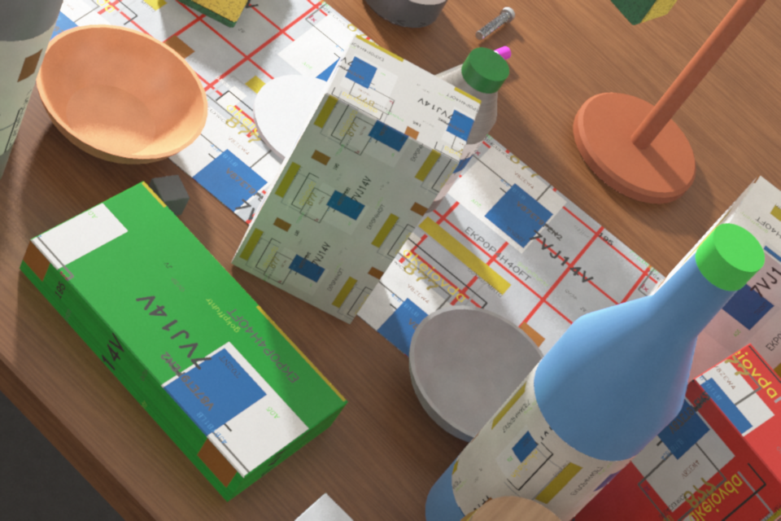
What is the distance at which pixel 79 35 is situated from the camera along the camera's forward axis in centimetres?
107.9

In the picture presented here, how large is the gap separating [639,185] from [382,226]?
0.328 metres

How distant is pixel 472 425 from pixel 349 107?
24.4cm

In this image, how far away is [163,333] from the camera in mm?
961

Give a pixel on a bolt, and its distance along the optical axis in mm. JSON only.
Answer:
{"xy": [496, 23], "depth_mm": 1307}

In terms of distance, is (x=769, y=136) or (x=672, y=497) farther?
(x=769, y=136)

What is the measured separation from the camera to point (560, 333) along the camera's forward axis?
3.736 ft

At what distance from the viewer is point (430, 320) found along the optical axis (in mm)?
1051

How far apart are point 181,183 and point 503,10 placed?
388 mm

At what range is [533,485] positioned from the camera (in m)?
0.910

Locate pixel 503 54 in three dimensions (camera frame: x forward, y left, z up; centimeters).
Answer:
(128.5, -9.2, 16.7)

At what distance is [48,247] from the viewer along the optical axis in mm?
964

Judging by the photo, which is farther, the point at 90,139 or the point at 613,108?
the point at 613,108

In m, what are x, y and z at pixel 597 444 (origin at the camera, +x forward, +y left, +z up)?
(0.870, -0.113, -0.100)

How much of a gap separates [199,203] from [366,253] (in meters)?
0.135

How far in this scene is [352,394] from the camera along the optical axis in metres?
1.032

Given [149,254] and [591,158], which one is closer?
[149,254]

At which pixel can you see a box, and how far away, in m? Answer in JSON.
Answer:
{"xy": [182, 338], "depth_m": 0.964}

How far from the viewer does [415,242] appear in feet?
3.722
